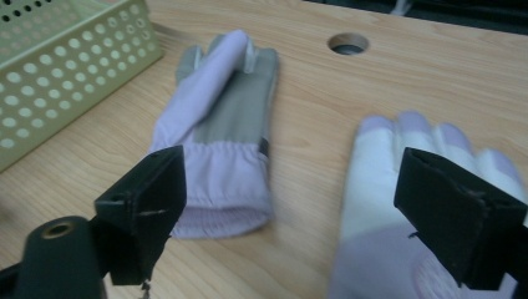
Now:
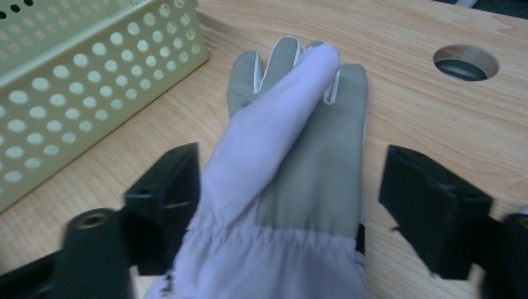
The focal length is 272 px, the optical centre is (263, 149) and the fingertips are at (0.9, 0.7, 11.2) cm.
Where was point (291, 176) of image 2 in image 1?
[217, 115]
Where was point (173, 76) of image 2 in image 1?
[134, 68]
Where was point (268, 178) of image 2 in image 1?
[200, 115]
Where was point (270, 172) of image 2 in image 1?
[202, 112]
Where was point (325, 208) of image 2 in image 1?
[239, 130]
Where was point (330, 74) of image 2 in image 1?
[241, 48]
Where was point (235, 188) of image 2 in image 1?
[178, 123]
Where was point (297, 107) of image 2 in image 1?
[217, 70]
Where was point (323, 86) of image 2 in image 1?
[235, 56]
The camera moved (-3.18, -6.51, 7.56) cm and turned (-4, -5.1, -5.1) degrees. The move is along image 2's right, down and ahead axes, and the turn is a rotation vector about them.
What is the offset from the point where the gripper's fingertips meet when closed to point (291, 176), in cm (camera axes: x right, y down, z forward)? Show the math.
In image 1: (217, 115)
Lens distortion: small
Corrected for the turn = (217, 115) rotated by (4, 5.1, 5.1) degrees = (245, 93)
Parallax in y = 93 - 176 = -83 px
Pixels from centre = 93 - 149 = -56 px
Depth = (focal length × move down - pixels from centre × move ahead) / parallax = (272 × (-6.51) - (-56) × 7.56) / (-83) = (-1770.72 - (-423.36)) / (-83) = -1347.36 / (-83) = 16.2 cm
Right of the camera = (x - centre x) × depth / focal length = (291 - 263) × 16.2 / 272 = 1.7 cm
Down from the camera = (y - centre y) × depth / focal length = (176 - 149) × 16.2 / 272 = 1.6 cm
Offset = (right, down, depth) - fingertips = (1.7, 1.6, 16.2) - (0.9, 0.7, 11.2) = (0.8, 0.9, 5.0) cm
Between the fingers? no
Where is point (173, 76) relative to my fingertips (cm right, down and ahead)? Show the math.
In image 1: (134, 68)
Lens distortion: small
Corrected for the turn = (134, 68) rotated by (4, 5.1, 5.1) degrees = (168, 40)
Parallax in y = 40 - 76 = -36 px
Pixels from centre = 40 - 149 = -109 px
Depth = (focal length × move down - pixels from centre × move ahead) / parallax = (272 × (-6.51) - (-109) × 7.56) / (-36) = (-1770.72 - (-824.04)) / (-36) = -946.68 / (-36) = 26.3 cm
Right of the camera = (x - centre x) × depth / focal length = (173 - 263) × 26.3 / 272 = -8.7 cm
Down from the camera = (y - centre y) × depth / focal length = (76 - 149) × 26.3 / 272 = -7.1 cm
Offset = (right, down, depth) - fingertips = (-8.7, -7.1, 26.3) - (0.9, 0.7, 11.2) = (-9.6, -7.8, 15.1) cm
Between the fingers? no
